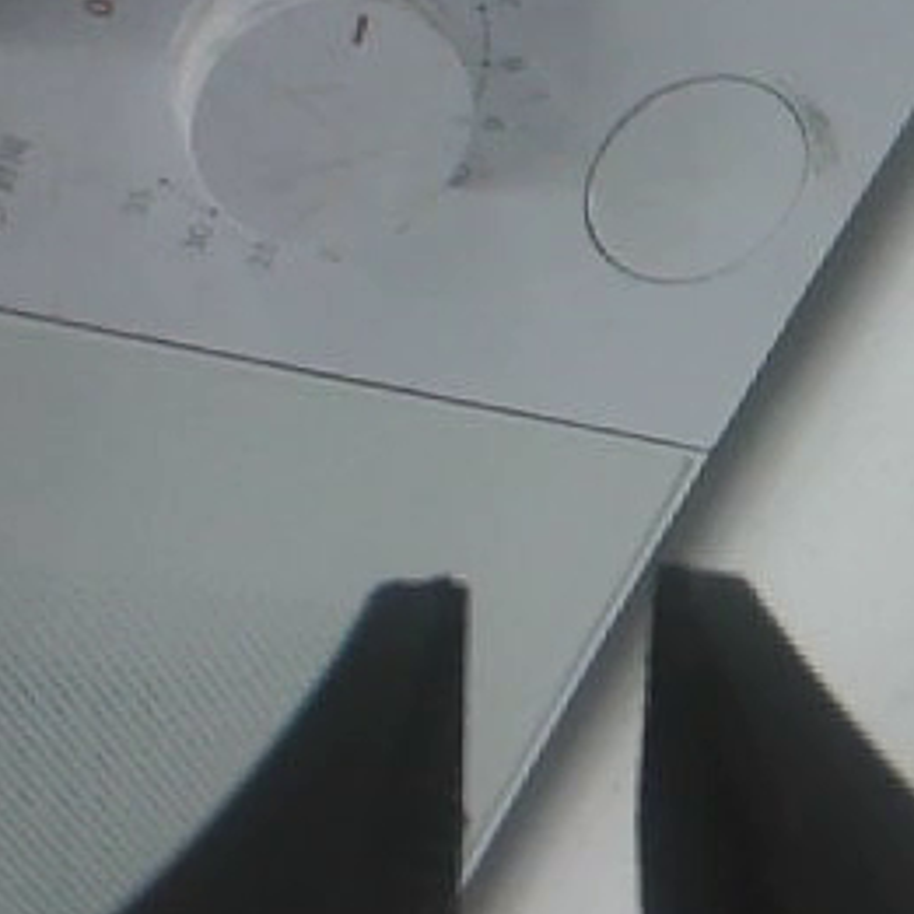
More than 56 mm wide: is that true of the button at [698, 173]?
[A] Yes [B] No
B
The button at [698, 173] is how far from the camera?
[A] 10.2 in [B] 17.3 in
A
